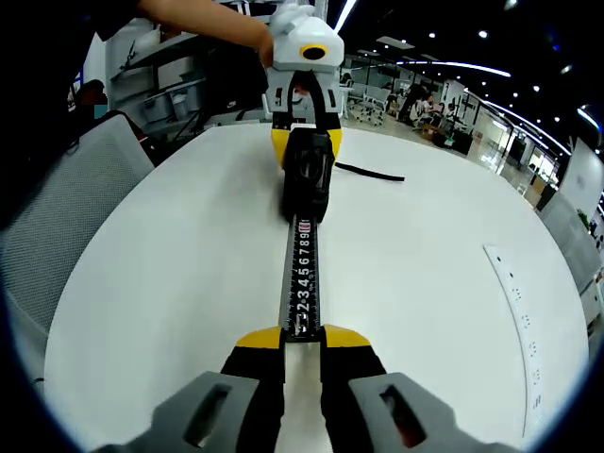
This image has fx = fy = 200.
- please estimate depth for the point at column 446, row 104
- Approximately 322.4 cm.
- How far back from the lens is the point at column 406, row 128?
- Approximately 387.1 cm.
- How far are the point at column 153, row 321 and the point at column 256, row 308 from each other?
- Approximately 9.5 cm.
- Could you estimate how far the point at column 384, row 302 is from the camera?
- Approximately 15.2 cm.
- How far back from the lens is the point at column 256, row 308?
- Approximately 14.4 cm.
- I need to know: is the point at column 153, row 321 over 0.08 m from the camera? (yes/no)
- Yes.
